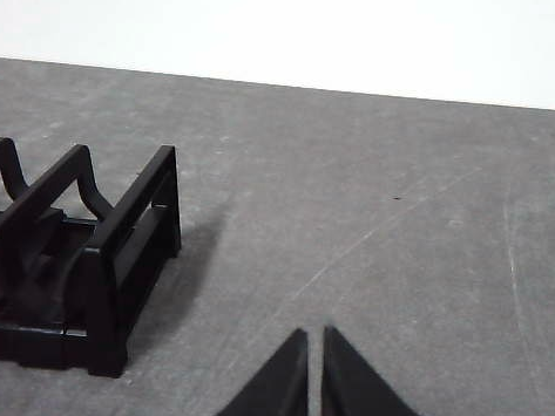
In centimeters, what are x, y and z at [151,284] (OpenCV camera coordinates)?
(-7.8, 4.8, 33.5)

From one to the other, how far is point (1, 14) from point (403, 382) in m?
0.68

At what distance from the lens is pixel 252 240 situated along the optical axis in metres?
0.39

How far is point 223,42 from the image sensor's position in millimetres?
692

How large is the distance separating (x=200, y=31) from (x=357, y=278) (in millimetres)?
456

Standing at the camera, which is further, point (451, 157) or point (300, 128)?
point (300, 128)

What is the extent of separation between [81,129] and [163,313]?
296 mm

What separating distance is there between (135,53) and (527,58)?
1.658 ft

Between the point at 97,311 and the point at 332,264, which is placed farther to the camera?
the point at 332,264

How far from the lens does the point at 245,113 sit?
0.62 metres

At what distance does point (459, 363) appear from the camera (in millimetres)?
291

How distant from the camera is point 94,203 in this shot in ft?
1.13

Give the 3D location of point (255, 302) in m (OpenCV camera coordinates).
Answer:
(-0.014, 0.059, 0.330)

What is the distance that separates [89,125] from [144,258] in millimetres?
286

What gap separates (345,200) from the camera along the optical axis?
0.45m

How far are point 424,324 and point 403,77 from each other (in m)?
0.45

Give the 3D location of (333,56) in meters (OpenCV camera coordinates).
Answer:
(0.073, -0.196, 0.687)

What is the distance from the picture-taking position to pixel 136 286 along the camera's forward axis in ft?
1.00

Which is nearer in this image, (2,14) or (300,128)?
(300,128)

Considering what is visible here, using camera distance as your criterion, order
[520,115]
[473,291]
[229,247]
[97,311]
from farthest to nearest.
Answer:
[520,115] → [229,247] → [473,291] → [97,311]

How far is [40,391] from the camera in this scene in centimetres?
26.7

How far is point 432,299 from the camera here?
0.34 metres

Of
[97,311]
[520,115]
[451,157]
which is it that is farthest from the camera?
[520,115]
